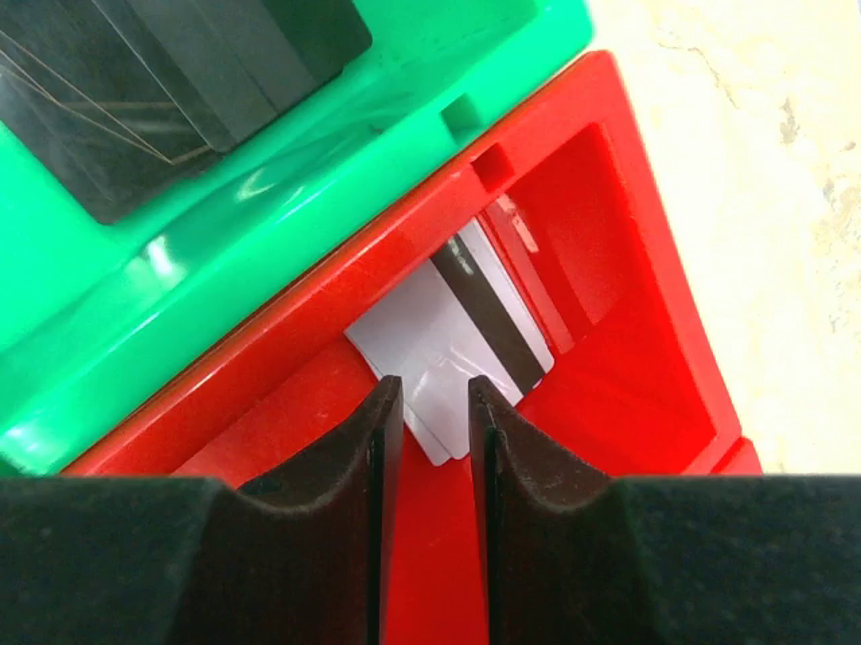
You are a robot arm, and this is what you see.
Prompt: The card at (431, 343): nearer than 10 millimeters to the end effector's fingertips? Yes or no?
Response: No

